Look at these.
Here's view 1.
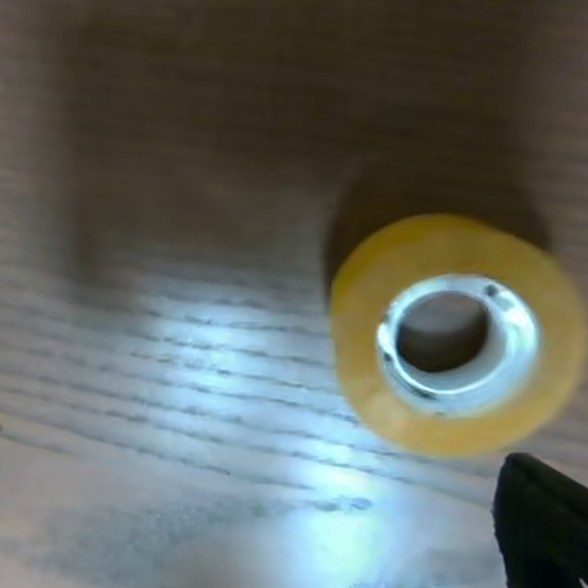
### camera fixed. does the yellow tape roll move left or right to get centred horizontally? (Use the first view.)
left

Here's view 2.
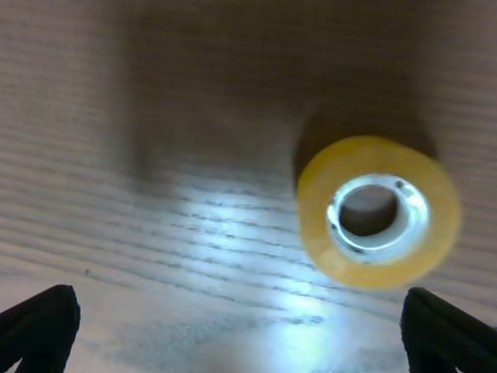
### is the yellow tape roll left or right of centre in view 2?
right

